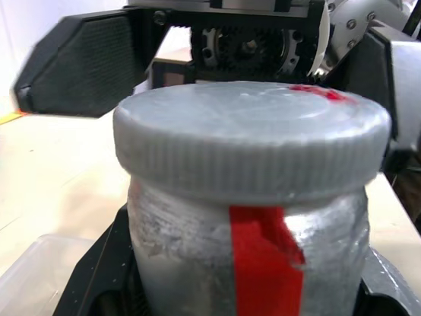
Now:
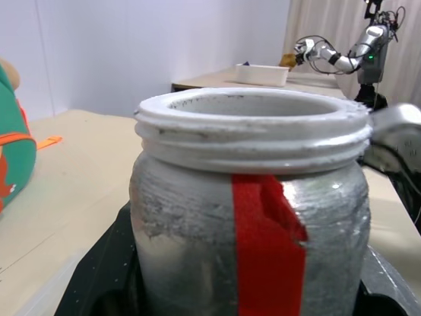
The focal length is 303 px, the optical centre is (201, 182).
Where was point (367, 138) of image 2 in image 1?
moved
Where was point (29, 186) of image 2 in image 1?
out of view
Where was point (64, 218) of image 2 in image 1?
[31, 199]
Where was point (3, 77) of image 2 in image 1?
out of view
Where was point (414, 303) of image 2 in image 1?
on the gripper
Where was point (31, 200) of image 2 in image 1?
out of view
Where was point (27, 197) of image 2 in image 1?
out of view
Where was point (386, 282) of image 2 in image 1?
on the gripper
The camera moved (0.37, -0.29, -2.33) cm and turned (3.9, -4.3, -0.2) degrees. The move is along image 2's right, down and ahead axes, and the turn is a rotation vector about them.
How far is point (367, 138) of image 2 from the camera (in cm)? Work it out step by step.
Match in image 1: it moved, so can't triangulate
Depth by eye ≈ 6.0 cm
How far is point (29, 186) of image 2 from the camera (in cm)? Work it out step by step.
Match in image 1: out of view, so can't triangulate
Depth by eye ≈ 45.7 cm
